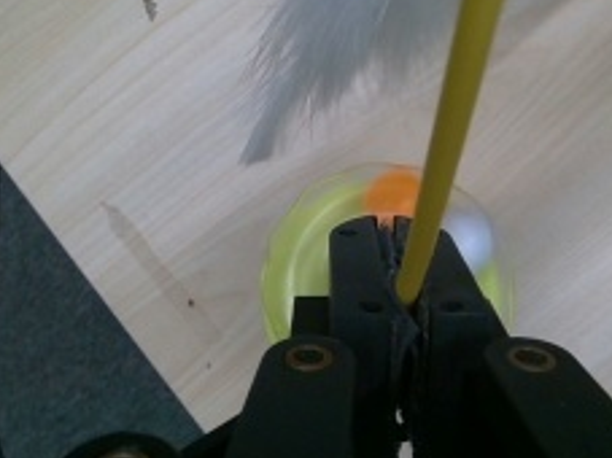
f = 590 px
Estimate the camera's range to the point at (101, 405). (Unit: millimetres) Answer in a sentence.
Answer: The z-distance from the camera to the point at (101, 405) is 945 mm.
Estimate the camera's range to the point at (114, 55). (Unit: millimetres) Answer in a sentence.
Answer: The z-distance from the camera to the point at (114, 55) is 304 mm.
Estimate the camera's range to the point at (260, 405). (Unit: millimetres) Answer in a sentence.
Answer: The z-distance from the camera to the point at (260, 405) is 66 mm.
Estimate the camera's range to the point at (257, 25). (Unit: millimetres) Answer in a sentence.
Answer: The z-distance from the camera to the point at (257, 25) is 294 mm.
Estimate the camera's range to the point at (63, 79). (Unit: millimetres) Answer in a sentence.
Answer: The z-distance from the camera to the point at (63, 79) is 307 mm.
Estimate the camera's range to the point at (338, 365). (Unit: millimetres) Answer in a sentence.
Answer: The z-distance from the camera to the point at (338, 365) is 74 mm.
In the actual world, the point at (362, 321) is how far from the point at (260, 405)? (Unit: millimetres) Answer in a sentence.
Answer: The point at (362, 321) and the point at (260, 405) are 25 mm apart.
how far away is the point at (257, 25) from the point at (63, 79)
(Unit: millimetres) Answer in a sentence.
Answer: The direct distance between the point at (63, 79) and the point at (257, 25) works out to 104 mm.
